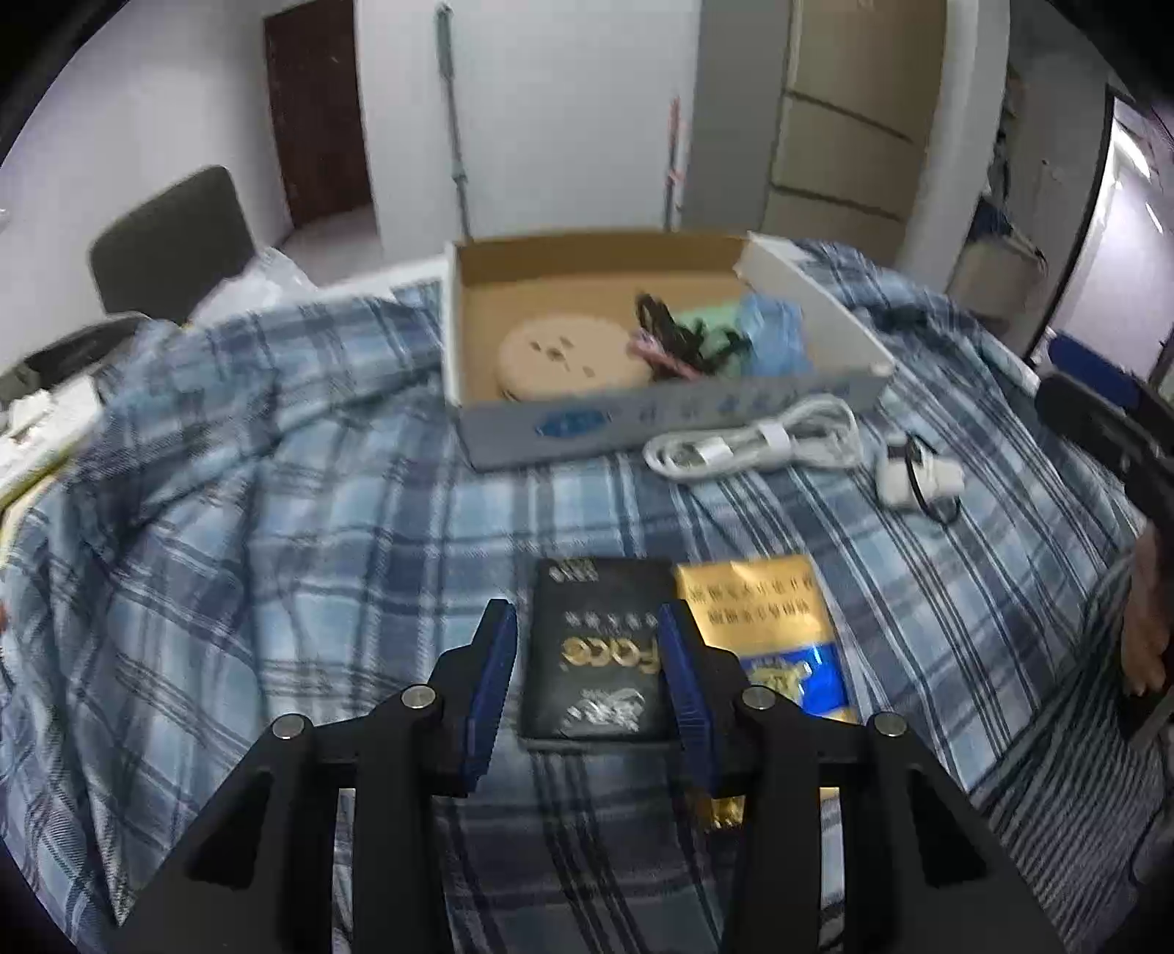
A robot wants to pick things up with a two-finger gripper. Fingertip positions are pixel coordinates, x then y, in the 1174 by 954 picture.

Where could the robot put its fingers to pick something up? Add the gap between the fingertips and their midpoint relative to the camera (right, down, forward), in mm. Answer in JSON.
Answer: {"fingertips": [[894, 435], [919, 558]], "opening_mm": 89, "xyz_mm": [168, -3, 193]}

